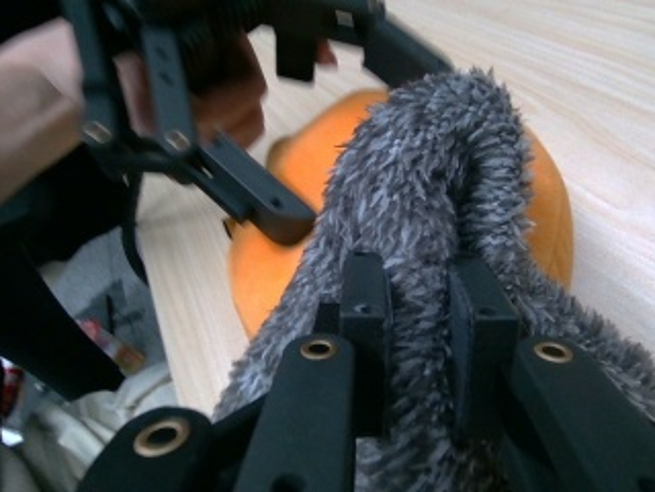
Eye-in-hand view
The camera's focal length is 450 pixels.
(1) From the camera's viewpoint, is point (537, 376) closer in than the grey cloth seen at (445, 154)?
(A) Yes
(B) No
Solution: A
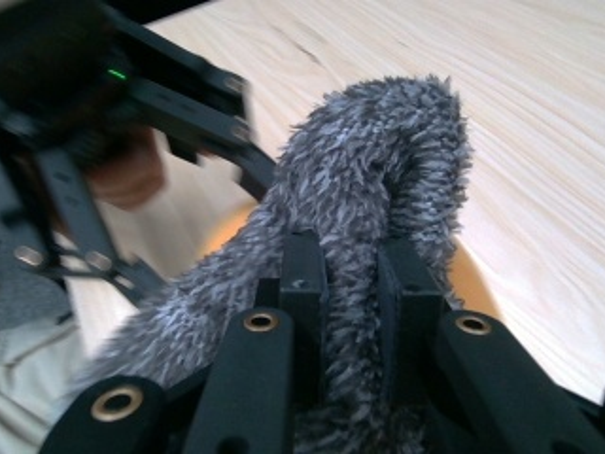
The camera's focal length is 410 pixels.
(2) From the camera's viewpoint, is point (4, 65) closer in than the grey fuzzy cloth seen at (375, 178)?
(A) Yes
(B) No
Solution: B
